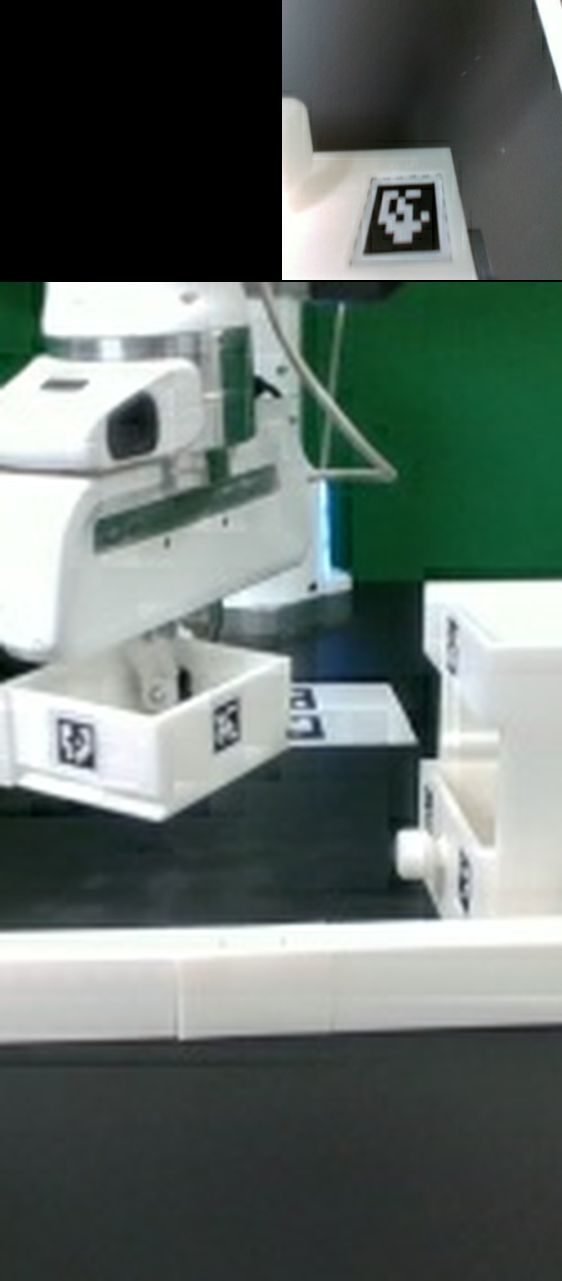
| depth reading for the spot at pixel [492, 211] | 13.8 centimeters |
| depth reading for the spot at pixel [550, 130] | 12.9 centimeters |
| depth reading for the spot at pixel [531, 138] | 12.9 centimeters |
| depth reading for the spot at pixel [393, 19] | 11.0 centimeters |
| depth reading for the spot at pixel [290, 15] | 10.6 centimeters |
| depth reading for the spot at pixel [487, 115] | 12.4 centimeters |
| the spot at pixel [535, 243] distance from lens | 14.5 centimeters |
